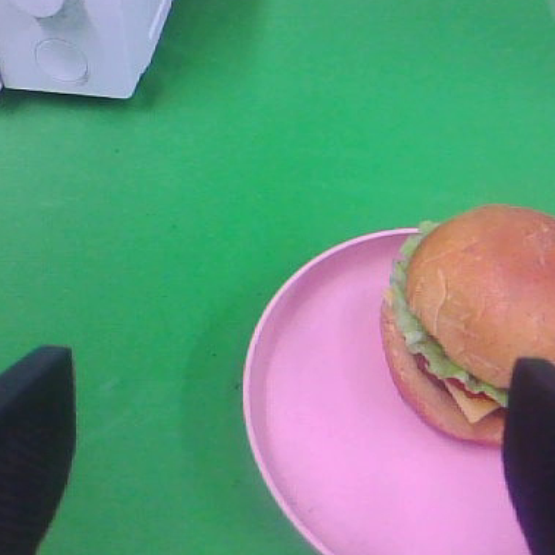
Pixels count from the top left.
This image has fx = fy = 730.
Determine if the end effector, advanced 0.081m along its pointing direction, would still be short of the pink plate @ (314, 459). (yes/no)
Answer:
yes
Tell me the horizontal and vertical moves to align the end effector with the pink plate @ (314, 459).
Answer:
0.01m right / 0.17m down
